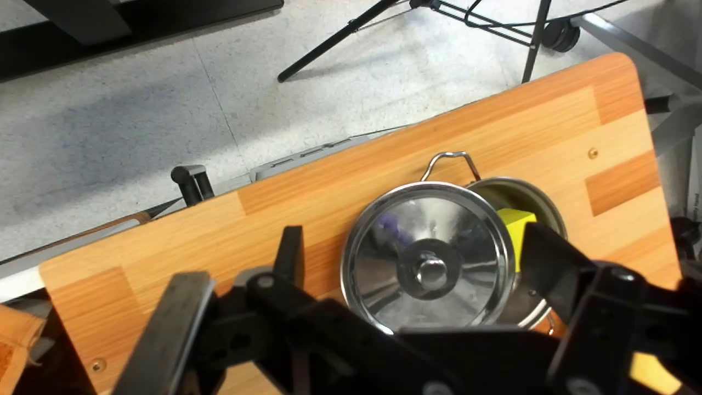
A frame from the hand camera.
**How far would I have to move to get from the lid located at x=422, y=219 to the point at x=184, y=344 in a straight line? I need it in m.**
0.16 m

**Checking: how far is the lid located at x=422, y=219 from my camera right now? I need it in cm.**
23 cm

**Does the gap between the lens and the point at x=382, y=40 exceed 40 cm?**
yes

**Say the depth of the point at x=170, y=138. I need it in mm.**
750 mm

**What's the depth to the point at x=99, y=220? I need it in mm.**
728 mm

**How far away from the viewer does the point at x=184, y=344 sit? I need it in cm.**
8 cm

